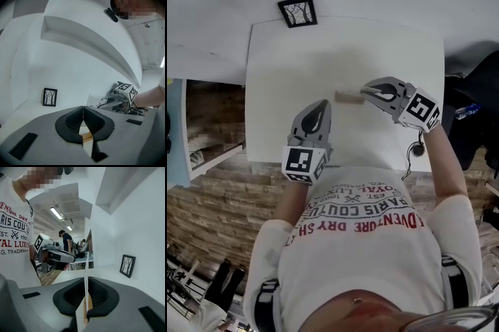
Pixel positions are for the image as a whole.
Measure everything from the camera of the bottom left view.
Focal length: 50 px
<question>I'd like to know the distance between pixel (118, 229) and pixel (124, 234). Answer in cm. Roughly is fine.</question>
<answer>~9 centimeters</answer>
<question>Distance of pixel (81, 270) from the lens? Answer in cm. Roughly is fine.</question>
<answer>~53 centimeters</answer>
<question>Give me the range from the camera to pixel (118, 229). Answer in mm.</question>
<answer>~404 millimeters</answer>
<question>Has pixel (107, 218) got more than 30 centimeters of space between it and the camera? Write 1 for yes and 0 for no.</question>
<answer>1</answer>
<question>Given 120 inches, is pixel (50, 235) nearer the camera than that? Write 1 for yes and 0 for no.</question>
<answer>0</answer>
